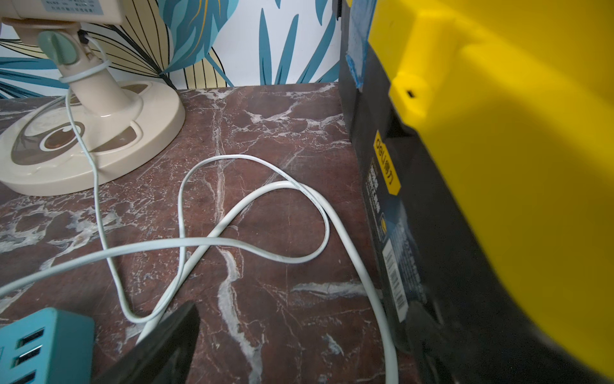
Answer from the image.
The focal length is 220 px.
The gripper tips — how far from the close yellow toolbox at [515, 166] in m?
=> 0.087 m from the fingertips.
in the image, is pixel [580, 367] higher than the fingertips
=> No.
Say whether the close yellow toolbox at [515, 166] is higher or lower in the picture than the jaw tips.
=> The close yellow toolbox at [515, 166] is higher in the picture.
